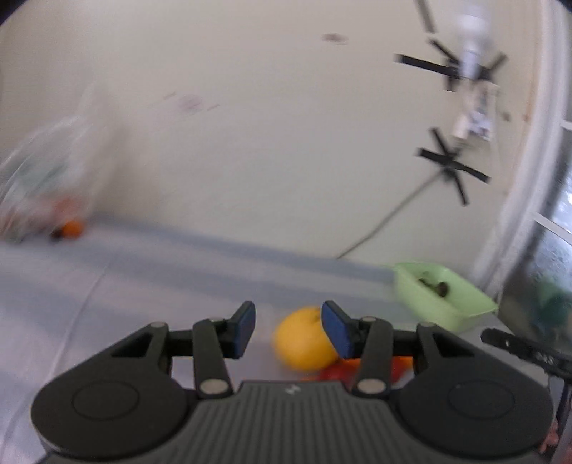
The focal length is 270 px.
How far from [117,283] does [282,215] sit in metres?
0.293

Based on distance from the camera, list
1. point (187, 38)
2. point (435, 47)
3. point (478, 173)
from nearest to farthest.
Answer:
point (187, 38)
point (435, 47)
point (478, 173)

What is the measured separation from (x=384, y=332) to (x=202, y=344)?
6.5 centimetres

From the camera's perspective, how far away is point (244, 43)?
31.8cm

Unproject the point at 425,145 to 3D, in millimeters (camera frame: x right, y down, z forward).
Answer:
(257, -191, 441)

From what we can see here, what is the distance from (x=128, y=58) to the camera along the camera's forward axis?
28.8 centimetres

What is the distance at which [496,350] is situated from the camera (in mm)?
330

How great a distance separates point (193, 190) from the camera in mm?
417

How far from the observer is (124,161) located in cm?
36.9

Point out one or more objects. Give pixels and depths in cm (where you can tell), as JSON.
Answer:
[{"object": "light green tub", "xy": [443, 296]}, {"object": "blue-grey striped cloth", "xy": [143, 278], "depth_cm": 29.4}, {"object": "small orange fruit", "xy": [73, 228], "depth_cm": 31.0}, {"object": "yellow fruit", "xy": [304, 339], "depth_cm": 22.1}, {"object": "taped cable", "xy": [390, 214]}, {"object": "clear plastic bag", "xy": [39, 178]}]

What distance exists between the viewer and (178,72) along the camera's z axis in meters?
0.322

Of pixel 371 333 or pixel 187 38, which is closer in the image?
pixel 371 333

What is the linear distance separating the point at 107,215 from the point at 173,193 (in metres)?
0.144

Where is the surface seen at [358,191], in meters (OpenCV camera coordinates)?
(0.120, -0.097, 0.465)

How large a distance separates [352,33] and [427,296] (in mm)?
438

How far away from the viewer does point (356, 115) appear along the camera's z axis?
400mm

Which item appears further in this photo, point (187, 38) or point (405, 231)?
point (405, 231)

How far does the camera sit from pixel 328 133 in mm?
409
